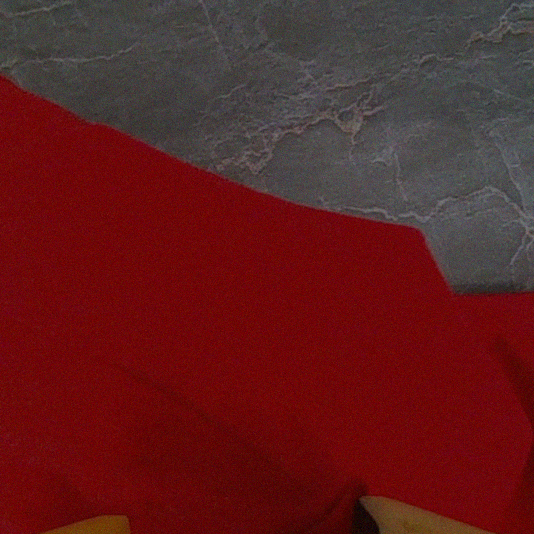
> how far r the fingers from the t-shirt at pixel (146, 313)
I estimate 4.6 centimeters.
